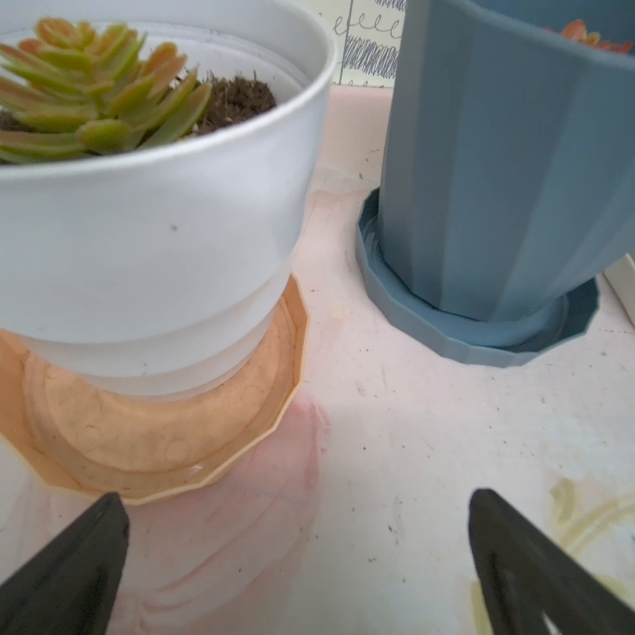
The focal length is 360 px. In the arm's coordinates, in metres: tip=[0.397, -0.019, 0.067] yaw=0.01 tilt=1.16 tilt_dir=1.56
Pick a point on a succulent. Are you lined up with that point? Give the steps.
Succulent: pixel (105, 102)
Going straight down, the gripper lands at: (292, 543)
Gap right in the picture ≈ -0.055 m
Gap up in the picture ≈ 0.082 m
Picture right, in the arm's axes = (cos(yaw), sin(yaw)) = (cos(0.01), sin(0.01)) = (1.000, 0.010)
Picture up, in the arm's axes = (-sin(yaw), cos(yaw)) = (-0.010, 1.000)
Move = gap right × picture right + gap up × picture up = -0.055 × (1.000, 0.010) + 0.082 × (-0.010, 1.000) = (-0.056, 0.081) m
New position = tip + move = (0.397, -0.019) + (-0.056, 0.081) = (0.341, 0.062) m
Distance to move = √((-0.056)² + 0.081²) = 0.098 m
Lined up (within 0.02 m)? 0.098 ≥ 0.02, so no
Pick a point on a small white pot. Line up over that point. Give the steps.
Small white pot: pixel (126, 259)
Going straight down, the gripper lands at: (292, 543)
Gap right in the picture ≈ -0.037 m
Gap up in the picture ≈ 0.031 m
Picture right, in the arm's axes = (cos(yaw), sin(yaw)) = (cos(0.01), sin(0.01)) = (1.000, 0.010)
Picture up, in the arm's axes = (-sin(yaw), cos(yaw)) = (-0.010, 1.000)
Move = gap right × picture right + gap up × picture up = -0.037 × (1.000, 0.010) + 0.031 × (-0.010, 1.000) = (-0.037, 0.031) m
New position = tip + move = (0.397, -0.019) + (-0.037, 0.031) = (0.360, 0.012) m
Distance to move = √((-0.037)² + 0.031²) = 0.048 m
Lined up before moving (within 0.02 m)? 0.048 ≥ 0.02, so no
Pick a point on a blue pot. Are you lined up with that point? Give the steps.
Blue pot: pixel (553, 144)
Going straight down, the gripper lands at: (292, 543)
Gap right in the picture ≈ 0.075 m
Gap up in the picture ≈ 0.081 m
Picture right, in the arm's axes = (cos(yaw), sin(yaw)) = (cos(0.01), sin(0.01)) = (1.000, 0.010)
Picture up, in the arm's axes = (-sin(yaw), cos(yaw)) = (-0.010, 1.000)
Move = gap right × picture right + gap up × picture up = 0.075 × (1.000, 0.010) + 0.081 × (-0.010, 1.000) = (0.074, 0.082) m
New position = tip + move = (0.397, -0.019) + (0.074, 0.082) = (0.471, 0.063) m
Distance to move = √(0.074² + 0.082²) = 0.110 m
Lined up (within 0.02 m)? 0.110 ≥ 0.02, so no
